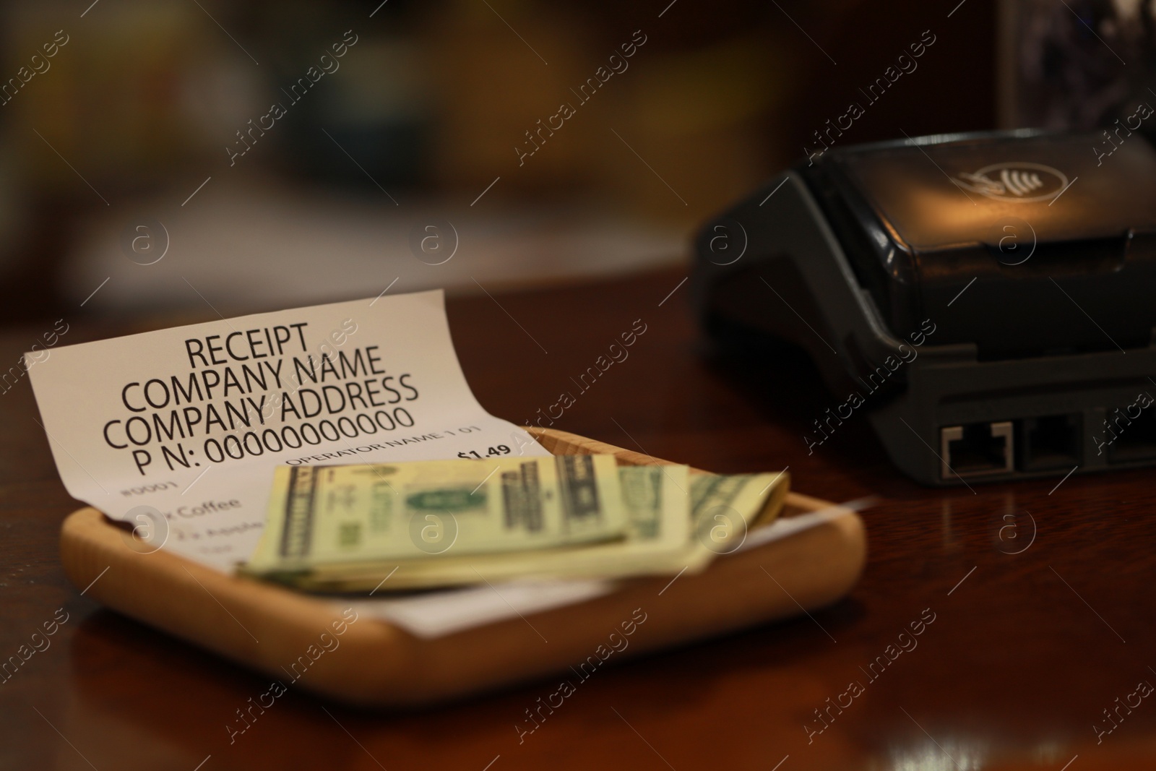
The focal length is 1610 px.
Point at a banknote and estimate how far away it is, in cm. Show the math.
Pixel: (650, 539)
Edges: (275, 577), (782, 501)
Size in pixels = sqrt((782 - 275)^2 + (577 - 501)^2) = 513 px
True size ≈ 8.7 cm
Depth = focal length * true size / size in pixels = 1610 * 8.7 / 513 = 27.3 cm
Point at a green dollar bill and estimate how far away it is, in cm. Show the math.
Pixel: (437, 511)
Edges: (267, 525), (621, 493)
Size in pixels = sqrt((621 - 267)^2 + (525 - 493)^2) = 355 px
True size ≈ 6.4 cm
Depth = focal length * true size / size in pixels = 1610 * 6.4 / 355 = 29.0 cm
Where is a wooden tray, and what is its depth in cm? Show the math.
Pixel: (471, 649)
Edges: (78, 585), (847, 591)
Size in pixels = sqrt((847 - 78)^2 + (591 - 585)^2) = 769 px
True size ≈ 13.0 cm
Depth = focal length * true size / size in pixels = 1610 * 13.0 / 769 = 27.2 cm
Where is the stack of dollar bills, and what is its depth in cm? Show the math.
Pixel: (501, 520)
Edges: (265, 534), (778, 506)
Size in pixels = sqrt((778 - 265)^2 + (534 - 506)^2) = 514 px
True size ≈ 9.1 cm
Depth = focal length * true size / size in pixels = 1610 * 9.1 / 514 = 28.5 cm
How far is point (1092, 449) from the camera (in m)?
0.38
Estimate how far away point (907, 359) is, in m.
0.37
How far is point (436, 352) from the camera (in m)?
0.38
